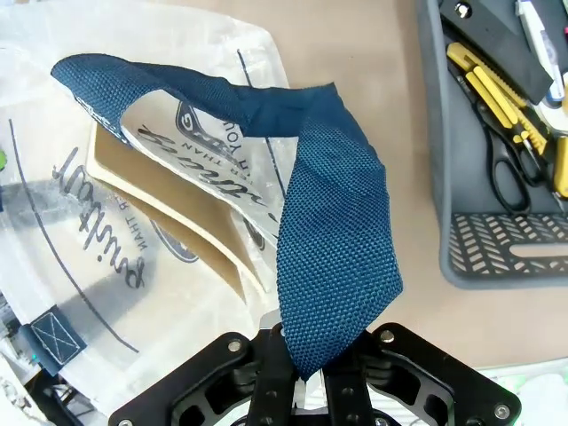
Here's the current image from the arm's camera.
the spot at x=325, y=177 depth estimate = 12 centimeters
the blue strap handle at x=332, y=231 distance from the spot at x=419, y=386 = 6 centimeters
